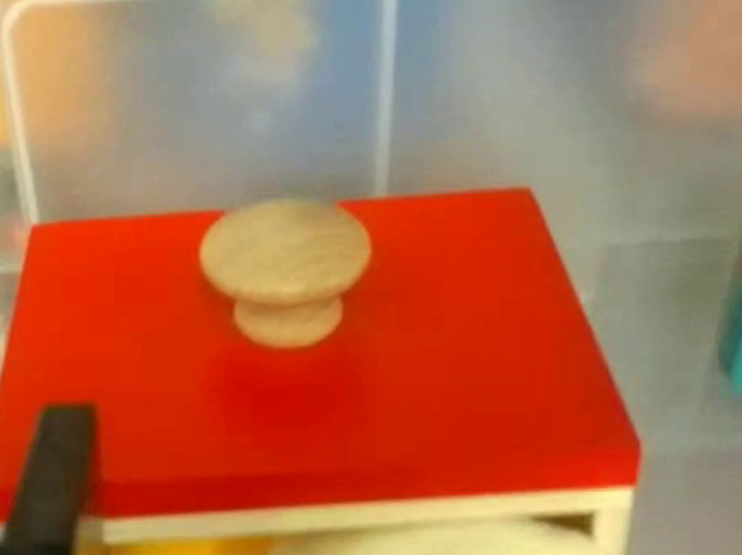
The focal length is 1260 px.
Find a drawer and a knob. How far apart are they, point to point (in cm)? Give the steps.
Drawer: pixel (396, 405), depth: about 22.8 cm
Knob: pixel (287, 250), depth: about 23.6 cm
Offset in the image plane: about 3.4 cm
Depth offset = 23.6 - 22.8 = 0.8 cm
Distance = sqrt(offset in the image plane^2 + depth offset^2) = sqrt(3.4^2 + 0.8^2) = 3.5 cm
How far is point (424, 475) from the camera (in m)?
0.217
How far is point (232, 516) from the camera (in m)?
0.223
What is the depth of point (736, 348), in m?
0.261
